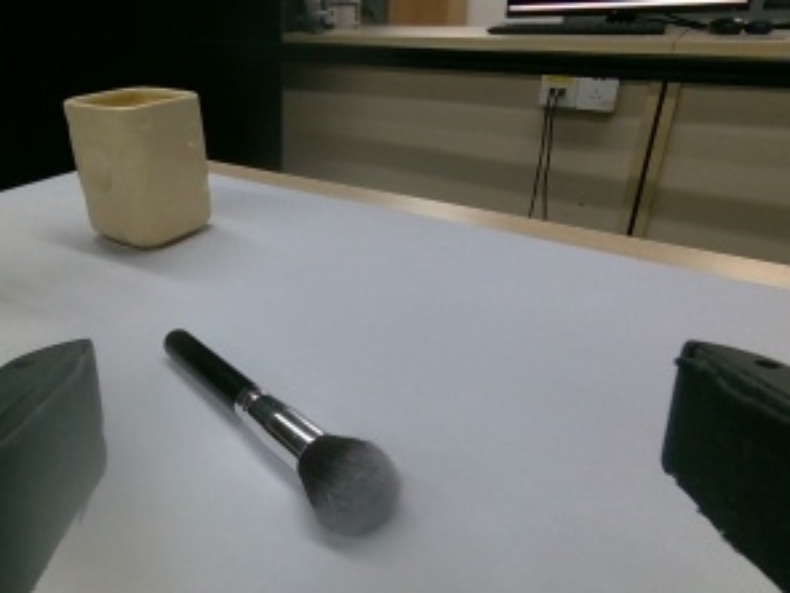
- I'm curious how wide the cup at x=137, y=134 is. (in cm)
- approx. 9.4 cm
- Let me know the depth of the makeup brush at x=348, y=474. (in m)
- approx. 0.206 m
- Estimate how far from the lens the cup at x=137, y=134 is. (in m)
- approx. 0.411 m
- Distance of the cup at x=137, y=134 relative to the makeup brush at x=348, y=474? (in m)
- approx. 0.312 m
